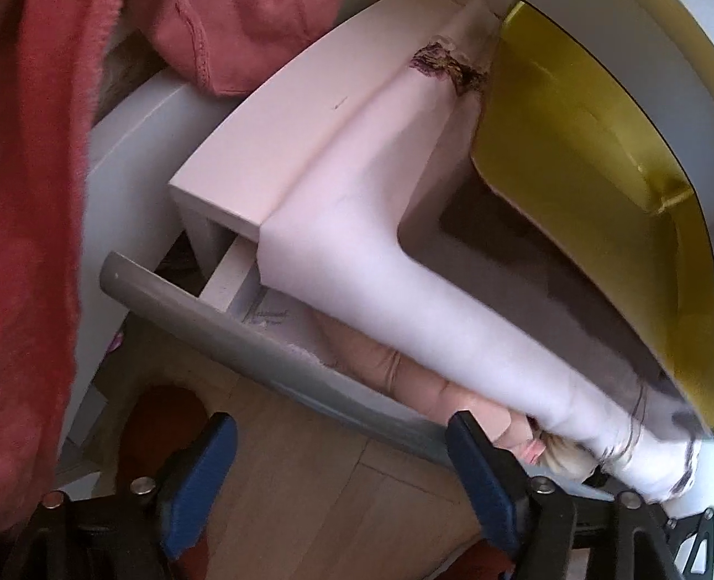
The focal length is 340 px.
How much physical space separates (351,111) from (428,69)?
7.8 centimetres

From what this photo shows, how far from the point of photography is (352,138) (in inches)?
6.53

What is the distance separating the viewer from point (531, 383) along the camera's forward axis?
162mm

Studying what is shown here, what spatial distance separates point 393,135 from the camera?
173mm

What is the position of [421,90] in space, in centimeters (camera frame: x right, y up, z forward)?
(4.2, 13.0, 19.0)

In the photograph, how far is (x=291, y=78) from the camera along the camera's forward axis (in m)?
0.18

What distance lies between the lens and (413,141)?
17.7 centimetres

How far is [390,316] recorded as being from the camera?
155mm

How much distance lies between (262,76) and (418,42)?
0.13 metres

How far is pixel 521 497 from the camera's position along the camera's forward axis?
0.06 m

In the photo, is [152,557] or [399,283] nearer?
[152,557]

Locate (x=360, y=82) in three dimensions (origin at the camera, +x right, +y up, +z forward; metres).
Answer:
(0.004, 0.134, 0.189)

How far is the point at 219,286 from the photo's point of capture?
172 millimetres

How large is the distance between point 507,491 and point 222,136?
192 millimetres

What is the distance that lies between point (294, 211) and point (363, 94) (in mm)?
99

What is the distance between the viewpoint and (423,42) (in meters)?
0.23

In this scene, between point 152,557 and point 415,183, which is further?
point 415,183

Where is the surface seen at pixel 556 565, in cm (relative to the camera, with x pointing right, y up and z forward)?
(3.9, -5.0, 3.9)

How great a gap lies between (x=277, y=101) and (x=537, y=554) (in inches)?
8.64

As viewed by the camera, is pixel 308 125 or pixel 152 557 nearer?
pixel 152 557
